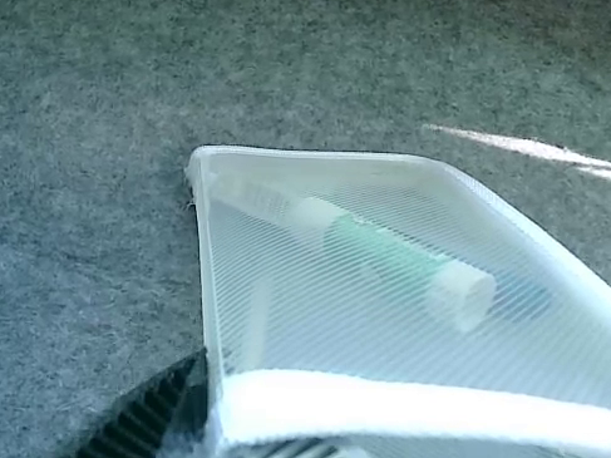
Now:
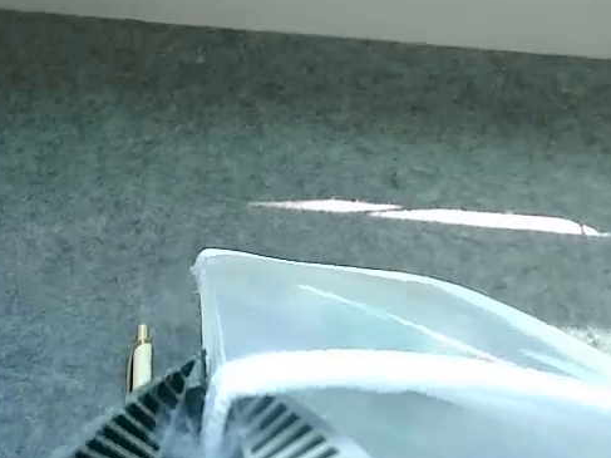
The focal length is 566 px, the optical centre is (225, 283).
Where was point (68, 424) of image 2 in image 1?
[159, 350]
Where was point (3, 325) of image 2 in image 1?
[102, 216]
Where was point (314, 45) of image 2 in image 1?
out of view
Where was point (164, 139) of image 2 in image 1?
[332, 23]
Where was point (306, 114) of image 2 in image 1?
[520, 23]
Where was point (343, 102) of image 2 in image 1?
[570, 16]
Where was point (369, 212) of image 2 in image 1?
[580, 167]
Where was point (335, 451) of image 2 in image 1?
on the gripper
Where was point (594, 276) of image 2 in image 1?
out of view
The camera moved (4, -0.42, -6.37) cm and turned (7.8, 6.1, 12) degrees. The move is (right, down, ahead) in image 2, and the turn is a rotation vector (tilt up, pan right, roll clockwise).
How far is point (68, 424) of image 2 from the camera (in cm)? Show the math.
In image 1: (159, 350)
Lens distortion: small
With the camera's turn undone = (159, 350) rotated by (-7.8, -6.1, -12) degrees = (119, 451)
Parallax in x = 119 − 68 = 51 px
Pixels from centre = 119 − 225 = -106 px
Depth = (focal length × move right − pixels from centre × move ahead) / parallax = (566 × 4 − (-106) × (-6.37)) / 51 = (2264 − 675.22) / 51 = 1588.78 / 51 = 31.2 cm
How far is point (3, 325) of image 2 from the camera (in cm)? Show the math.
In image 1: (102, 216)
Lens distortion: small
With the camera's turn undone = (102, 216) rotated by (-7.8, -6.1, -12) degrees = (35, 326)
Parallax in x = 35 − 3 = 32 px
Pixels from centre = 35 − 225 = -190 px
Depth = (focal length × move right − pixels from centre × move ahead) / parallax = (566 × 4 − (-190) × (-6.37)) / 32 = (2264 − 1210.3) / 32 = 1053.7 / 32 = 32.9 cm
